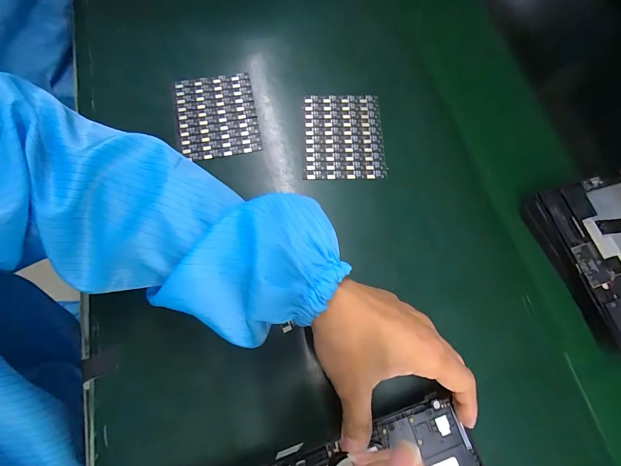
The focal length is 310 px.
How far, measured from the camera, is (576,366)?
10.49 inches

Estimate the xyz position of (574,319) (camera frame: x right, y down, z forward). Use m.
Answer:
(0.232, 0.076, 0.275)

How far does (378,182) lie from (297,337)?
16.4 centimetres

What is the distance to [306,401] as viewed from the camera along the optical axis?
260 millimetres

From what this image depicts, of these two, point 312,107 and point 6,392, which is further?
point 312,107

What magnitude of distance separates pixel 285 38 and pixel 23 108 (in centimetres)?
47.7

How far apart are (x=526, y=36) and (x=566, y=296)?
0.777m

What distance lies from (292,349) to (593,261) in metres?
0.272

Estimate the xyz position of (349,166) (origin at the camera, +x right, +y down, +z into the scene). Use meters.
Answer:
(0.039, -0.067, 0.312)

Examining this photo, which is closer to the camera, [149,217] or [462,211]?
[149,217]

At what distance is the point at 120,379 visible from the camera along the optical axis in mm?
252

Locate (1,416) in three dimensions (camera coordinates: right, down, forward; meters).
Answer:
(-0.189, 0.112, 0.191)

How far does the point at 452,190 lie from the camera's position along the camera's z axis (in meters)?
0.292

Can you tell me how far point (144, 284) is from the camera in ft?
0.768

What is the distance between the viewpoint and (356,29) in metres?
0.548

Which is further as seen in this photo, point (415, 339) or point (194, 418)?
point (194, 418)

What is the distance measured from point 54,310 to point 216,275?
20.3 cm

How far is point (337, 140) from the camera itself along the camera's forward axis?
32.0 centimetres

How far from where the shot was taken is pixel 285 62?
1.986 feet

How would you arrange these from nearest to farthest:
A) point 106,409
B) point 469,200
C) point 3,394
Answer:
1. point 3,394
2. point 106,409
3. point 469,200

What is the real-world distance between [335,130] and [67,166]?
0.746 ft

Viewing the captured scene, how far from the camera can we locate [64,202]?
197mm

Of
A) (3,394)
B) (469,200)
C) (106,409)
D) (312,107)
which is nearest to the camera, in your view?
(3,394)
